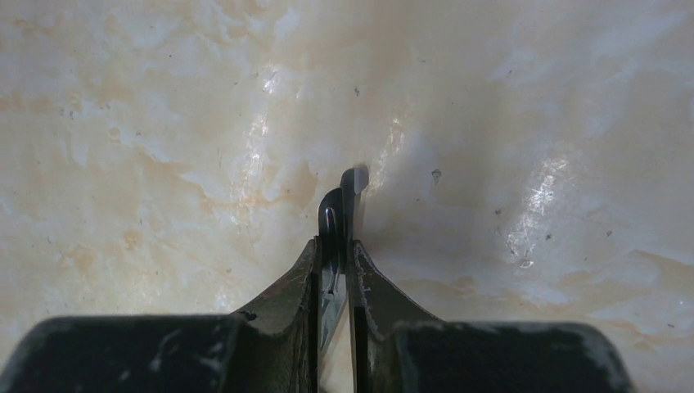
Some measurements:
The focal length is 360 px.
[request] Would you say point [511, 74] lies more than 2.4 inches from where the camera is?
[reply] yes
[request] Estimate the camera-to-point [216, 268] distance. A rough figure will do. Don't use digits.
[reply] seven inches
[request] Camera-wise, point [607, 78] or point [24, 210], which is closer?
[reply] point [607, 78]
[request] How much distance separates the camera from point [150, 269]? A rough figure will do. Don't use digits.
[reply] eight inches
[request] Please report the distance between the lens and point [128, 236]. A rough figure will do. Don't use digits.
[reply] eight inches
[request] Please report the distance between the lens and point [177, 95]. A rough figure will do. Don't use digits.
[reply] six inches
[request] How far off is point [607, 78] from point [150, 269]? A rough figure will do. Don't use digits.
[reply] nine inches
